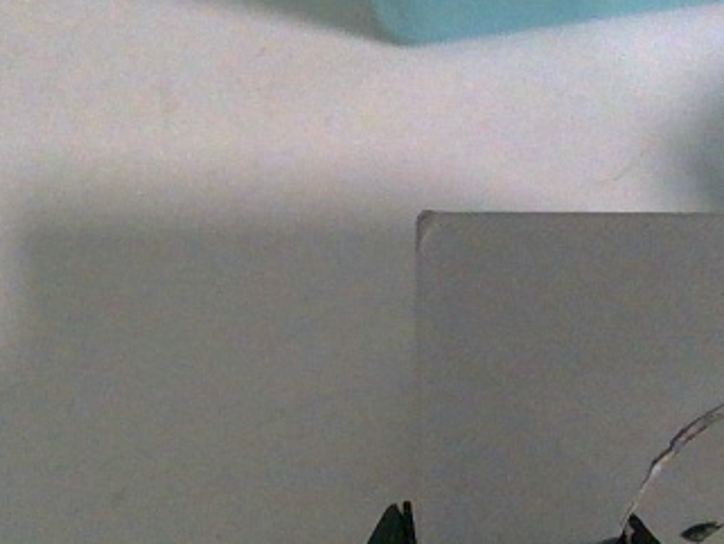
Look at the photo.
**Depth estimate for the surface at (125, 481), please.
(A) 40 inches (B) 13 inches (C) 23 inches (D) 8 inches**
(D) 8 inches

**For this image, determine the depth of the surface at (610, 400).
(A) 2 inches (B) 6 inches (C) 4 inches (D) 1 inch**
(C) 4 inches

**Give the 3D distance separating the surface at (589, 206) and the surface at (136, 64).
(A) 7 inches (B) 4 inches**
(B) 4 inches

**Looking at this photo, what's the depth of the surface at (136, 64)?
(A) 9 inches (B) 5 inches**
(A) 9 inches

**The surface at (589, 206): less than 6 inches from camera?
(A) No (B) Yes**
(A) No

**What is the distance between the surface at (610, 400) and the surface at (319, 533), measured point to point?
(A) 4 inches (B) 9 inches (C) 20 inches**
(A) 4 inches

